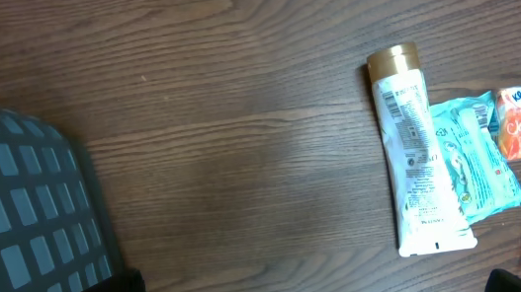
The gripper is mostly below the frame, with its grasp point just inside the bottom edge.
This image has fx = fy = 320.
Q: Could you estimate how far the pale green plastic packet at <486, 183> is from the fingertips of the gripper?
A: 28.4 cm.
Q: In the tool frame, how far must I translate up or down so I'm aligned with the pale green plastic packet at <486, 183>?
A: 7.6 cm down.
